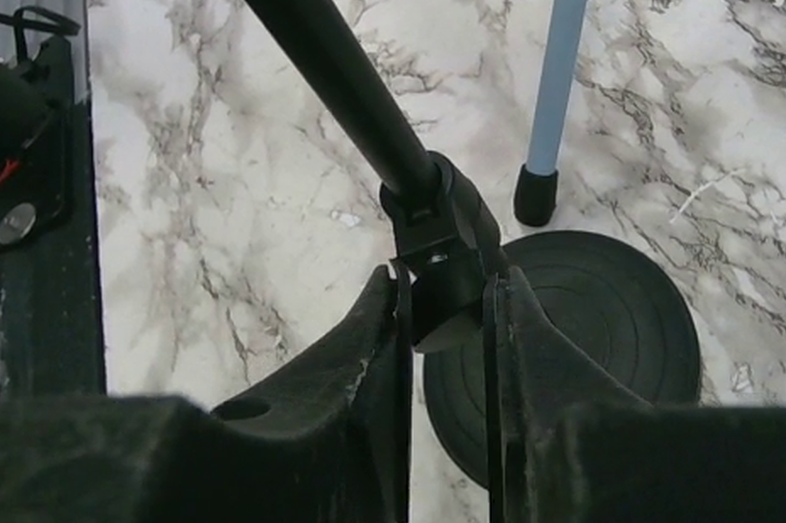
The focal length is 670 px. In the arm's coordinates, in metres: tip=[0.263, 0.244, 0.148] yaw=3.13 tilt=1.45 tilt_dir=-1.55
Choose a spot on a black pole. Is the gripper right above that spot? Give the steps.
Black pole: pixel (321, 22)
Going straight down, the gripper lands at: (460, 283)
Gap right in the picture ≈ -0.002 m
Gap up in the picture ≈ 0.018 m
Picture right, in the arm's axes = (cos(yaw), sin(yaw)) = (cos(3.13), sin(3.13)) = (-1.000, 0.012)
Picture up, in the arm's axes = (-sin(yaw), cos(yaw)) = (-0.012, -1.000)
Move = gap right × picture right + gap up × picture up = -0.002 × (-1.000, 0.012) + 0.018 × (-0.012, -1.000) = (0.002, -0.018) m
Goal = tip + move = (0.263, 0.244) + (0.002, -0.018) = (0.265, 0.226) m
Length of the move = √(0.002² + (-0.018)²) = 0.018 m
Lined up (within 0.02 m)? 0.018 < 0.02, so yes
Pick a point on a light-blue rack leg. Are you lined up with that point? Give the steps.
Light-blue rack leg: pixel (564, 7)
Going straight down, the gripper lands at: (460, 283)
Gap right in the picture ≈ 0.024 m
Gap up in the picture ≈ 0.138 m
Picture right, in the arm's axes = (cos(yaw), sin(yaw)) = (cos(3.13), sin(3.13)) = (-1.000, 0.012)
Picture up, in the arm's axes = (-sin(yaw), cos(yaw)) = (-0.012, -1.000)
Move = gap right × picture right + gap up × picture up = 0.024 × (-1.000, 0.012) + 0.138 × (-0.012, -1.000) = (-0.026, -0.138) m
Goal = tip + move = (0.263, 0.244) + (-0.026, -0.138) = (0.237, 0.106) m
Length of the move = √((-0.026)² + (-0.138)²) = 0.140 m
Lined up (within 0.02 m)? 0.140 ≥ 0.02, so no
